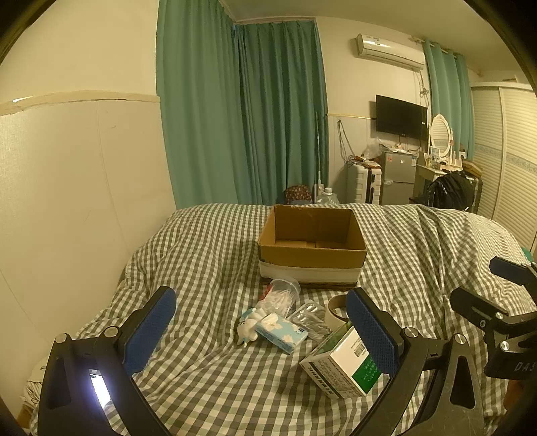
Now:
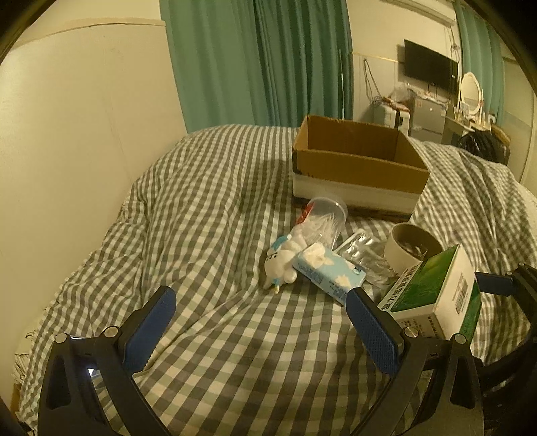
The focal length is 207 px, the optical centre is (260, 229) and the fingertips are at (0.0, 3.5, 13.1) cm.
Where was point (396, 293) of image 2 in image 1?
[322, 344]
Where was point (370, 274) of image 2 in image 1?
[312, 332]
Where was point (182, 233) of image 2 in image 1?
[179, 305]
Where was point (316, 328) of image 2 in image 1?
[267, 367]
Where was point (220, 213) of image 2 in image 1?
[205, 290]
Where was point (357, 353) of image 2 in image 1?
[295, 382]
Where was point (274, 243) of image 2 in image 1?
[244, 313]
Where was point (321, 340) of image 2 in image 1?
[269, 374]
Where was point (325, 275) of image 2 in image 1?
[275, 335]
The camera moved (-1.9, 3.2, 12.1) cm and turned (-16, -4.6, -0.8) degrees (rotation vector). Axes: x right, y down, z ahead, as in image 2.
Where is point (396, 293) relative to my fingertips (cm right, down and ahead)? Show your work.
Same point in image 1: (322, 344)
Lens distortion: too large to triangulate
Estimated depth ≈ 14.3 cm
Right of the camera ≈ 11.6 cm
Down from the camera ≈ 5.5 cm
Offset = (right, down, depth) - fingertips = (11.6, 5.5, 14.3) - (0.0, 3.5, 13.1) = (11.6, 2.0, 1.2) cm
If I closed now, would that point be between the fingertips? no
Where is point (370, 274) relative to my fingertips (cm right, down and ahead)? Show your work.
Same point in image 1: (312, 332)
Lens distortion: too large to triangulate
Estimated depth ≈ 21.7 cm
Right of the camera ≈ 13.1 cm
Down from the camera ≈ 5.3 cm
Offset = (right, down, depth) - fingertips = (13.1, 5.3, 21.7) - (0.0, 3.5, 13.1) = (13.1, 1.8, 8.6) cm
If I closed now, would that point be between the fingertips? no
